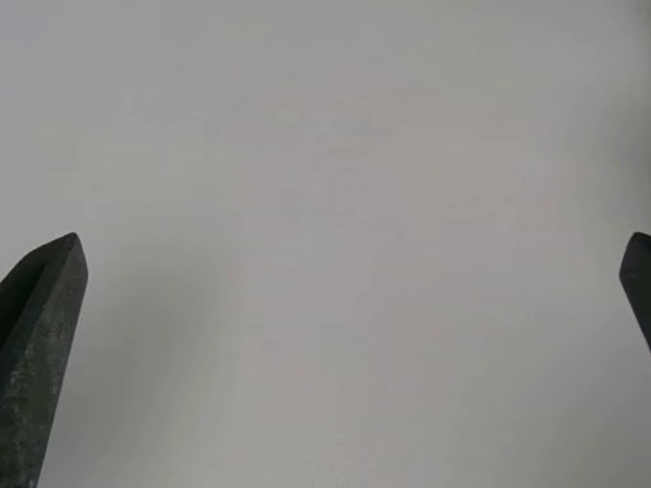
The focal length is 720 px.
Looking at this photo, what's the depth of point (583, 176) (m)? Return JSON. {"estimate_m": 0.335}
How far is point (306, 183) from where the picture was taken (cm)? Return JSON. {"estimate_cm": 30.5}
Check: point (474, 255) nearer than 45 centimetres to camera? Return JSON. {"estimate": true}
